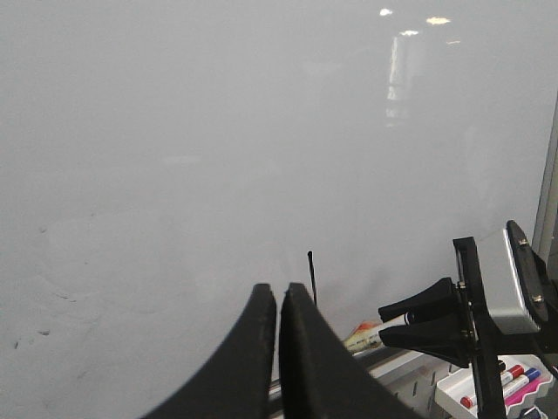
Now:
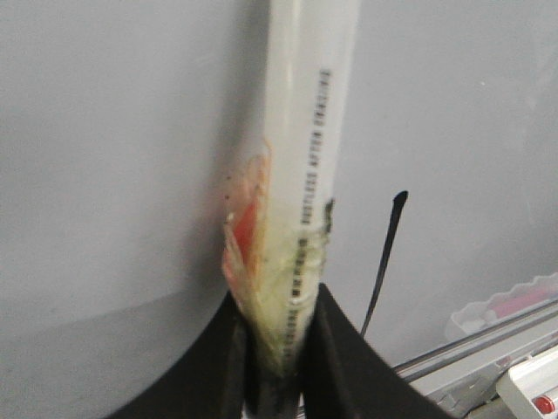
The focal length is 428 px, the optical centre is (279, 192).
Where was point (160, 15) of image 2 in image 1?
[235, 212]
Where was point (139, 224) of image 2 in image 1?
[231, 263]
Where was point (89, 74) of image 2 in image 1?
[222, 226]
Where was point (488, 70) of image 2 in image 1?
[315, 208]
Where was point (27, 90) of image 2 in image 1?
[212, 231]
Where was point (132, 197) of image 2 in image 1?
[230, 254]
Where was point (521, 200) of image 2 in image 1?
[354, 249]
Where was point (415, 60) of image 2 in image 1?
[292, 210]
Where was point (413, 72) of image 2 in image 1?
[293, 213]
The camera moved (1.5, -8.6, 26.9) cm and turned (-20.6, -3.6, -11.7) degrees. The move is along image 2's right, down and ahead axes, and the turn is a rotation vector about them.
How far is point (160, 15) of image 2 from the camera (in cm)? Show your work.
Match in image 1: (235, 212)
Lens distortion: small
With the camera's turn undone = (235, 212) rotated by (20.6, 3.6, 11.7) degrees = (274, 48)
Parallax in x = 274 - 160 = 114 px
Pixels from centre = 274 - 279 = -5 px
Depth = (focal length * move right - pixels from centre * move ahead) / parallax = (428 * 1.5 - (-5) * 26.9) / 114 = (642 - (-134.5)) / 114 = 776.5 / 114 = 6.8 cm
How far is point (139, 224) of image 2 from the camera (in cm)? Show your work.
Match in image 1: (231, 263)
Lens distortion: small
With the camera's turn undone = (231, 263) rotated by (20.6, 3.6, 11.7) degrees = (260, 100)
Parallax in y = 100 - 224 = -124 px
Pixels from centre = 100 - 192 = -92 px
Depth = (focal length * move down - pixels from centre * move ahead) / parallax = (428 * (-8.6) - (-92) * 26.9) / (-124) = (-3680.8 - (-2474.8)) / (-124) = -1206 / (-124) = 9.7 cm
